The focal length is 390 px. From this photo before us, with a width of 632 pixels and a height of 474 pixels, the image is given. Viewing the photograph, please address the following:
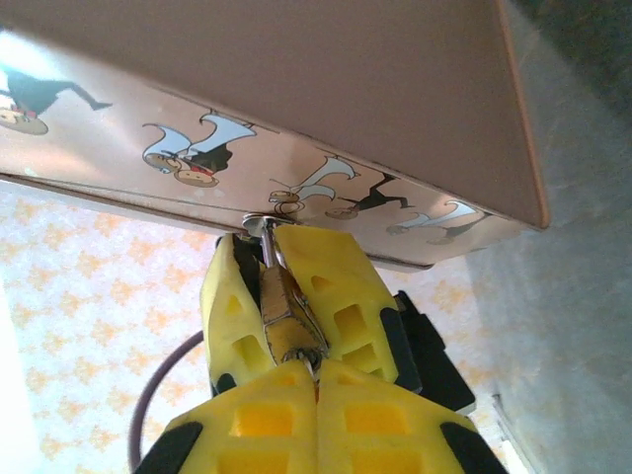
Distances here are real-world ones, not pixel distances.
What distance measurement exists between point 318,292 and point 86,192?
0.320 feet

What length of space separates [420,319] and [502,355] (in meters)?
0.40

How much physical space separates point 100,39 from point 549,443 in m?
0.48

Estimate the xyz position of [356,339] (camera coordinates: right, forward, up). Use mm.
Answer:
(10, 109, -30)

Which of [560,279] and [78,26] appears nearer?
[78,26]

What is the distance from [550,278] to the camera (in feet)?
0.90

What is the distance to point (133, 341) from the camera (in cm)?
76.9

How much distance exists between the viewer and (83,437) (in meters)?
0.79

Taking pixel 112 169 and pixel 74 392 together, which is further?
pixel 74 392

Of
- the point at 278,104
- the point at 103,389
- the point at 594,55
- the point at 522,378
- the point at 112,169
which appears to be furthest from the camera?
the point at 103,389

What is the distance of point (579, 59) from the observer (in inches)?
6.91

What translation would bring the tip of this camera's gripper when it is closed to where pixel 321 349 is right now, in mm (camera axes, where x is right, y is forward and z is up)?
(0, 2, 7)

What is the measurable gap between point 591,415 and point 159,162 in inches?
12.33

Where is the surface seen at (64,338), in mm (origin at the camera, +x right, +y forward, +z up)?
(-534, 799, -218)

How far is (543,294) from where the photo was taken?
0.29 metres

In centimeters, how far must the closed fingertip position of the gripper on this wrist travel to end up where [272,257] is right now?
3.7

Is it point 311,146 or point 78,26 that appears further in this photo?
point 311,146

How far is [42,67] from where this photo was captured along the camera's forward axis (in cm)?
8.2

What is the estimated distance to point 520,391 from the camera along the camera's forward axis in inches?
17.58

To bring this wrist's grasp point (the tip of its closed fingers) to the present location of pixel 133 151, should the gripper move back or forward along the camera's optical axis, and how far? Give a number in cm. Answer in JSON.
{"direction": "forward", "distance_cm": 1.8}

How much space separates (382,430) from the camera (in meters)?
0.07

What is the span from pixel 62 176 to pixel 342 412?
12.0cm

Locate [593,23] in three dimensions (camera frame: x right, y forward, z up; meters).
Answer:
(0.114, 0.160, 0.088)

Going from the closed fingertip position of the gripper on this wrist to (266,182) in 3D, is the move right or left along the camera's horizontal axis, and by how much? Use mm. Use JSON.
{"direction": "left", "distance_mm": 18}

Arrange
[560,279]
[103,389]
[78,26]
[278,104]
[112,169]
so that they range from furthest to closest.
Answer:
[103,389]
[560,279]
[112,169]
[278,104]
[78,26]

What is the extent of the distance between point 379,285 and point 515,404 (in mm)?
486

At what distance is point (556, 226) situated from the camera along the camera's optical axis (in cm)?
24.4
